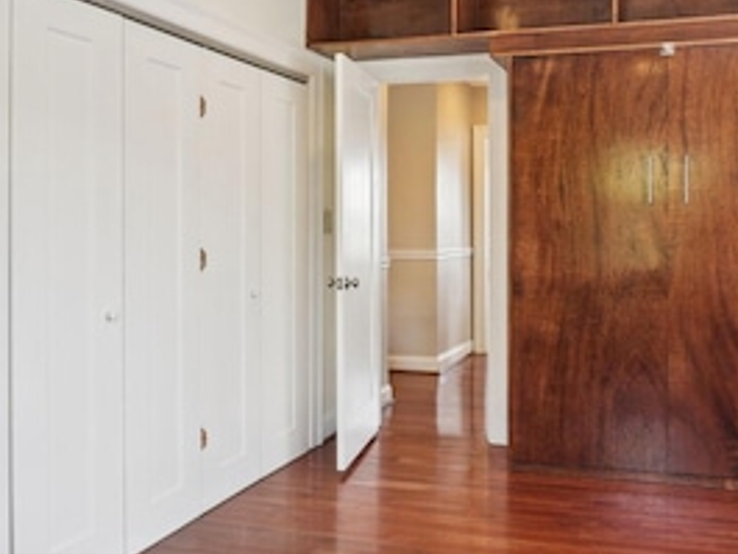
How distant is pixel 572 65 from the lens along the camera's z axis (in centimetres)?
348

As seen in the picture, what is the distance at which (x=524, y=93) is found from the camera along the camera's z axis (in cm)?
359

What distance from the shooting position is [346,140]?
380 centimetres

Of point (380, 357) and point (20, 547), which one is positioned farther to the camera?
point (380, 357)

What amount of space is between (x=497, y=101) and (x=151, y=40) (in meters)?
1.78

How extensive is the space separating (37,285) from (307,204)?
1754mm

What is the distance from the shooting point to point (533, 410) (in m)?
3.69

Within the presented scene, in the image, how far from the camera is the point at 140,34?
2868 millimetres

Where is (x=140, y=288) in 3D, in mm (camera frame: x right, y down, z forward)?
(-805, 26, 2952)

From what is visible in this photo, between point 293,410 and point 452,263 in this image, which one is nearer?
point 293,410

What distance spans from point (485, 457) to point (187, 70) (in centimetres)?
234

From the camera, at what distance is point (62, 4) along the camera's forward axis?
2.54 metres

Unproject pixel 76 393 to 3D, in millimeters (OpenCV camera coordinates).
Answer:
(-930, 372, 2714)

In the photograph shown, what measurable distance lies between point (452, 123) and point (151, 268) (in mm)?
3704

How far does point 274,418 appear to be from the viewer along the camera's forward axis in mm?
3850

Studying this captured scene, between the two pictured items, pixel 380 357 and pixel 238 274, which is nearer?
pixel 238 274

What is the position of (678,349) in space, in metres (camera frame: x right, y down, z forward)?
(1.48, 0.34, 3.37)

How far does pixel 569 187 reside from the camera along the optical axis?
354 cm

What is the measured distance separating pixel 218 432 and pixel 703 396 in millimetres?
2191

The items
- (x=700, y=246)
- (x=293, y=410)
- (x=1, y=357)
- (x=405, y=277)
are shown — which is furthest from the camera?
(x=405, y=277)

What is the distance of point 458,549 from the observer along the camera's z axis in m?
2.83

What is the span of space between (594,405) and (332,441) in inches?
59.5

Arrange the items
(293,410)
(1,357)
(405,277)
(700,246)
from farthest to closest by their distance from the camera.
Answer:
(405,277) > (293,410) > (700,246) > (1,357)
